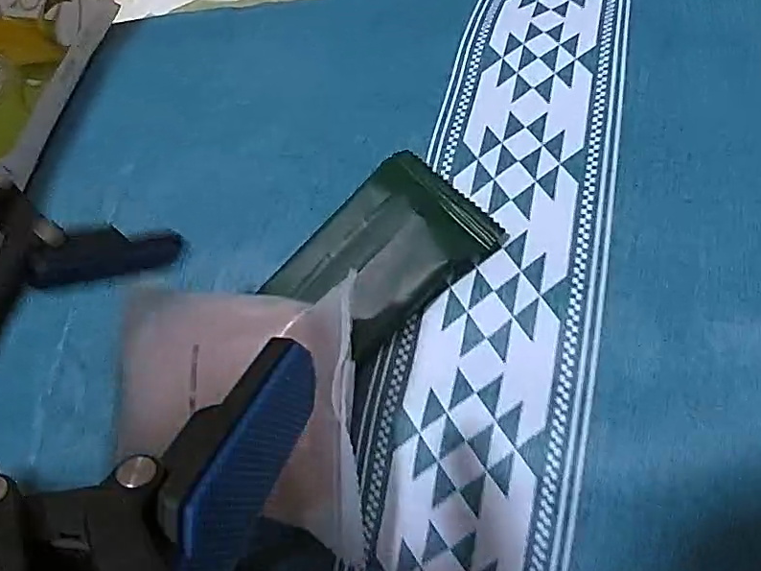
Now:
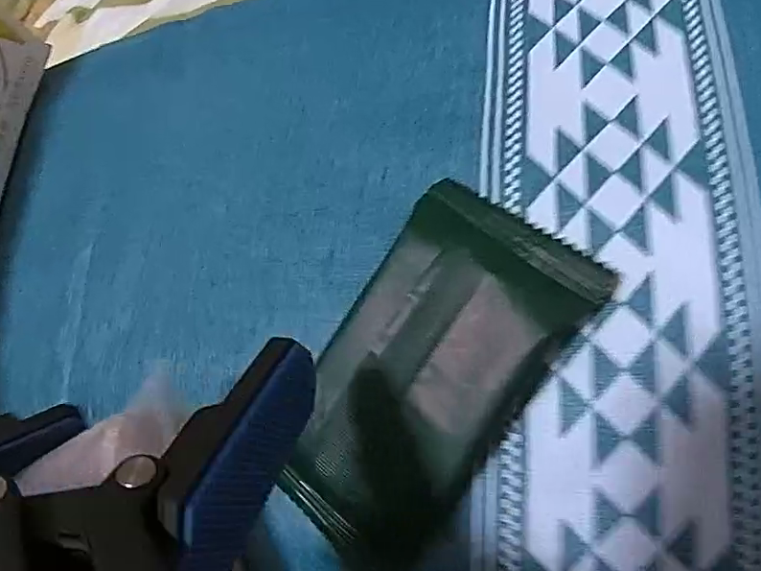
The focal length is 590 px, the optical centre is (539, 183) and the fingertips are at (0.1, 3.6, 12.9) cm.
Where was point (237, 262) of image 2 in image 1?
[245, 184]
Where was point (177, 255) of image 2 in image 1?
[202, 175]
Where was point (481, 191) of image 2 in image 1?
[427, 161]
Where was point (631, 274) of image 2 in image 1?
[513, 230]
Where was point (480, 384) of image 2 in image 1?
[397, 287]
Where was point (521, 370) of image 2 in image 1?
[426, 282]
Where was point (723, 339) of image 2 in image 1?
[567, 282]
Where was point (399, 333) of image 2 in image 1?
[349, 245]
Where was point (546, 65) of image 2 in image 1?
[491, 83]
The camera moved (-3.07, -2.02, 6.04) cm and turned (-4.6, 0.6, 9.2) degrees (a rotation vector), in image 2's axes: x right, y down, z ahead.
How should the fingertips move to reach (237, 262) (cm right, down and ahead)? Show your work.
In image 1: (245, 184)
Lens distortion: noticeable, but triangulation still works here
Without the rotation = (245, 184) rotated by (4.6, -0.6, -9.2) degrees = (237, 184)
Parallax in y = 184 - 262 = -78 px
Pixels from centre = 184 - 183 = 1 px
Depth = (focal length * move down - pixels from centre * move ahead) / parallax = (590 * (-2.02) - 1 * 6.04) / (-78) = (-1191.8 - 6.04) / (-78) = -1197.84 / (-78) = 15.4 cm
Right of the camera: about -8.8 cm
Down from the camera: about 2.3 cm
From the fingertips = (right, down, depth) - fingertips = (-8.8, 2.3, 15.4) - (0.1, 3.6, 12.9) = (-8.9, -1.3, 2.5) cm
Between the fingers? no
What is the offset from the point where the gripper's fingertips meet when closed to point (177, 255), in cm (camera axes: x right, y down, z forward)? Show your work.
In image 1: (202, 175)
Lens distortion: noticeable, but triangulation still works here
Without the rotation = (202, 175) rotated by (4.6, -0.6, -9.2) degrees = (193, 182)
Parallax in y = 182 - 255 = -73 px
Pixels from centre = 182 - 183 = -1 px
Depth = (focal length * move down - pixels from centre * move ahead) / parallax = (590 * (-2.02) - (-1) * 6.04) / (-73) = (-1191.8 - (-6.04)) / (-73) = -1185.76 / (-73) = 16.2 cm
Right of the camera: about -11.6 cm
Down from the camera: about 2.3 cm
From the fingertips = (right, down, depth) - fingertips = (-11.6, 2.3, 16.2) - (0.1, 3.6, 12.9) = (-11.7, -1.3, 3.3) cm
Between the fingers? no
